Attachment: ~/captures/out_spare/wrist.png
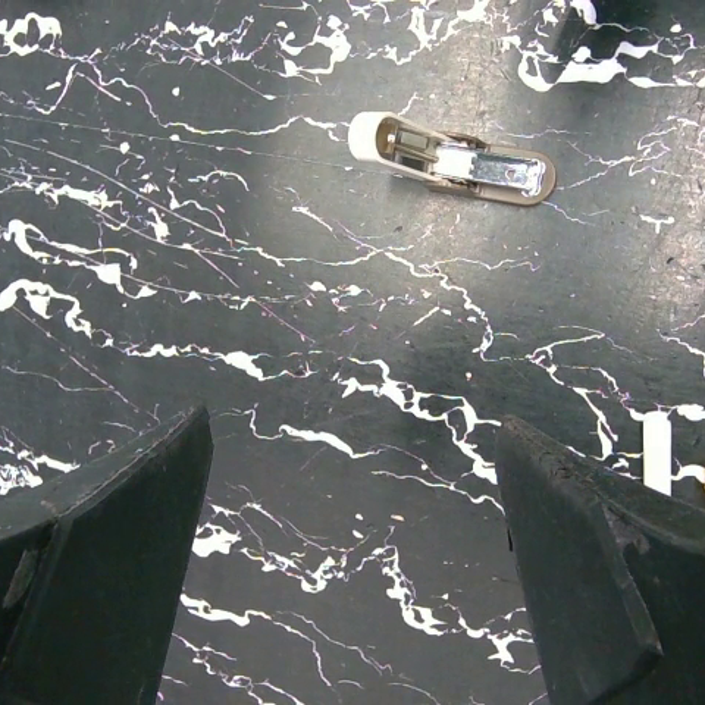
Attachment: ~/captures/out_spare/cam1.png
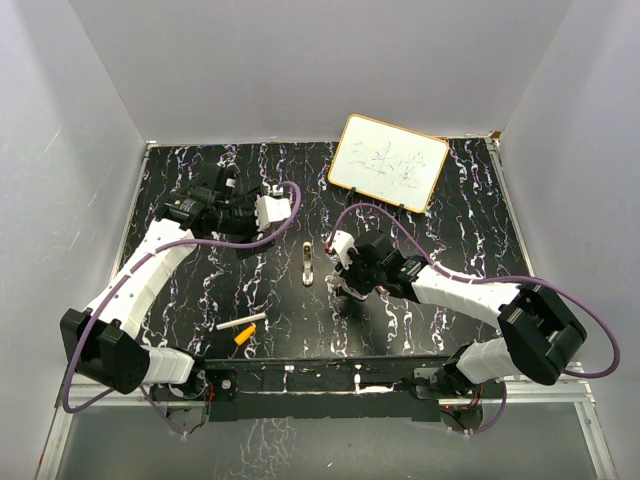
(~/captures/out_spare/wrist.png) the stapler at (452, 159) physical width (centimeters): 3
